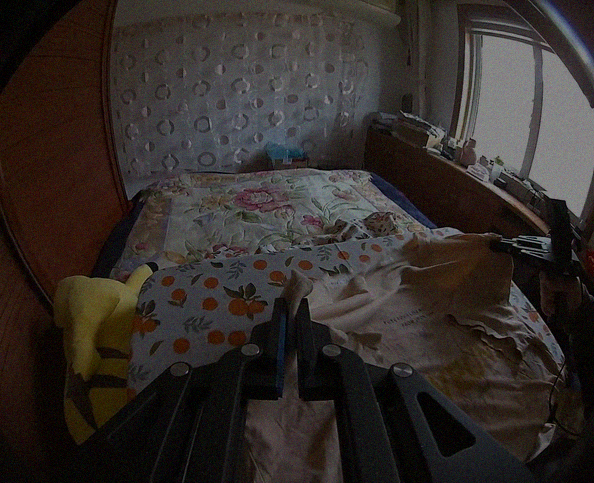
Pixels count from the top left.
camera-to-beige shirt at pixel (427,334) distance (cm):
22.2
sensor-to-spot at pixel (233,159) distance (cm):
170.6
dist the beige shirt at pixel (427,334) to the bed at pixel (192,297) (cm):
28.2
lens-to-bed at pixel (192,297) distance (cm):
25.4
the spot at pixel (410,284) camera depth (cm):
29.2
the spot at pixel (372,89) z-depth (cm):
157.6
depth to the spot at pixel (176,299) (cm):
24.8
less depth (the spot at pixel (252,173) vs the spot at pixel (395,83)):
spot at pixel (252,173)
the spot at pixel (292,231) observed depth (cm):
80.6
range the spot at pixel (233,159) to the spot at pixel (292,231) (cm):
121.0
